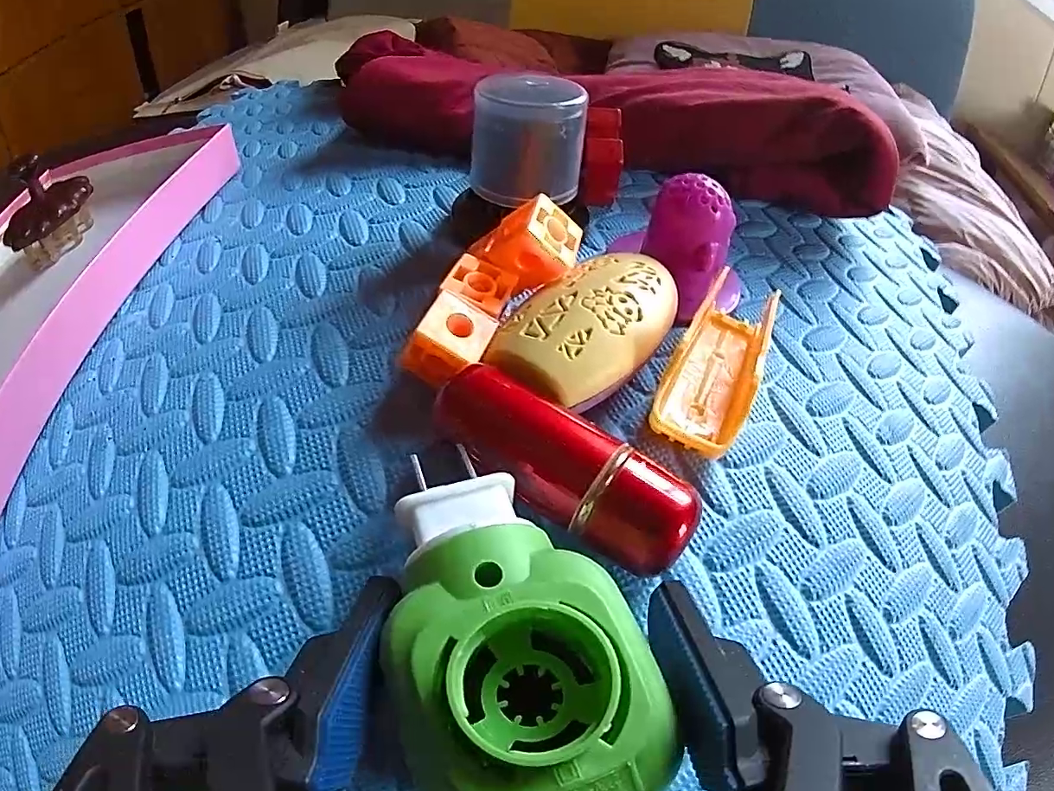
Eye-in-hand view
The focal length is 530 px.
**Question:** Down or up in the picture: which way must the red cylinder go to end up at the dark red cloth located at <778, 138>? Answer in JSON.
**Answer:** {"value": "up"}

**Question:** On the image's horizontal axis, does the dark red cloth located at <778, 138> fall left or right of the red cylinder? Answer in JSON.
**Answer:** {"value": "right"}

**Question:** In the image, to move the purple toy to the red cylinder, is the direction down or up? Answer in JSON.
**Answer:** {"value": "down"}

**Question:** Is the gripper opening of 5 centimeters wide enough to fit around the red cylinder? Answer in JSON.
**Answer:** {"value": true}

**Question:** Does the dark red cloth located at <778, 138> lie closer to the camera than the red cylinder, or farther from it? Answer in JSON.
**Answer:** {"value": "farther"}

